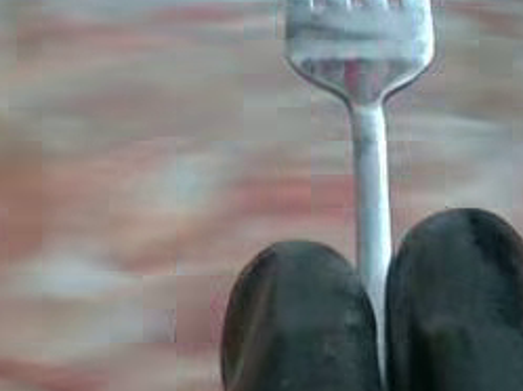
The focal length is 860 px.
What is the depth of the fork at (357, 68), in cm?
12.8
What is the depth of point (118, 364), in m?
0.252
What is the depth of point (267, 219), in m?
0.321
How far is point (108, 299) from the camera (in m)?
0.282
